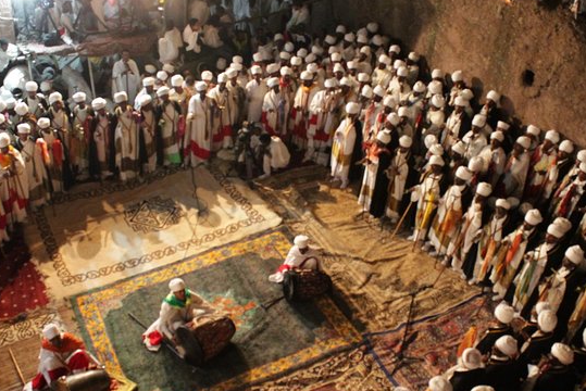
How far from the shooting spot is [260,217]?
37.2 ft

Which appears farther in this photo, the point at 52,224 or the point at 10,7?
the point at 10,7

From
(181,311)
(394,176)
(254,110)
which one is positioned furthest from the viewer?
(254,110)

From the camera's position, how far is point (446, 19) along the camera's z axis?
12.5 m

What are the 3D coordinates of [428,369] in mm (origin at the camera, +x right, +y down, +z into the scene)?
(1804, 2317, 8912)

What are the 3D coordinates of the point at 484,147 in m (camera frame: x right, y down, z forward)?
(3.07, -0.78, 10.82)

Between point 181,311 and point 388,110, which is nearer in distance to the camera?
point 181,311

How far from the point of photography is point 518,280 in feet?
31.1

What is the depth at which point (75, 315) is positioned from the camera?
9.43 metres

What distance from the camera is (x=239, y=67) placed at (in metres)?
12.9

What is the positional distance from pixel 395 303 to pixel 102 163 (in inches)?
217

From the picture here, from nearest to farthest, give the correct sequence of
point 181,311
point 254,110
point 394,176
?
1. point 181,311
2. point 394,176
3. point 254,110

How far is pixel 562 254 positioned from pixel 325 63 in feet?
19.7

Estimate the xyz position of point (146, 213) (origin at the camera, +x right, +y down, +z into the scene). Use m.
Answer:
(-2.44, 0.30, 11.33)

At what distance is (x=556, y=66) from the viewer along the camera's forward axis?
10.4 m

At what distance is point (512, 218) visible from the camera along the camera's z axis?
10061 millimetres

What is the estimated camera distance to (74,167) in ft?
38.5

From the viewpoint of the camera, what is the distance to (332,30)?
15.3 meters

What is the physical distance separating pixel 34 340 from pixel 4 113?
13.2 feet

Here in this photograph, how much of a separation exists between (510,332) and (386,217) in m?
3.74

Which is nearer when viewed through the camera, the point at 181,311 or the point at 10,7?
the point at 181,311

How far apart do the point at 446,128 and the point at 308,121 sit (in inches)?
102

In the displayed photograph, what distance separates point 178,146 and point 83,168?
66.4 inches
